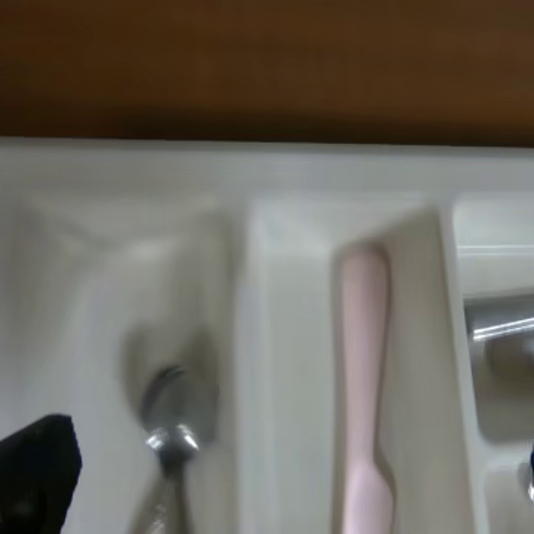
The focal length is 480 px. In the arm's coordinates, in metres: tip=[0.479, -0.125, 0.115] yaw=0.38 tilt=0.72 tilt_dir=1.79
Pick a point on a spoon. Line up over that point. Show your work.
Spoon: pixel (178, 405)
Going straight down, the gripper lands at: (266, 413)
Gap right in the image ≈ -0.035 m
Gap up in the image ≈ 0.003 m
Image right, in the arm's axes = (cos(yaw), sin(yaw)) = (cos(0.38), sin(0.38)) = (0.929, 0.371)
Image up, in the arm's axes = (-sin(yaw), cos(yaw)) = (-0.371, 0.929)
Move = gap right · image right + gap up · image up = -0.035 · (0.929, 0.371) + 0.003 · (-0.371, 0.929) = (-0.034, -0.010) m
New position = tip + move = (0.479, -0.125) + (-0.034, -0.010) = (0.445, -0.135) m
Length of the move = √((-0.034)² + (-0.010)²) = 0.035 m
Lined up before the move (within 0.02 m)? 0.035 ≥ 0.02, so no
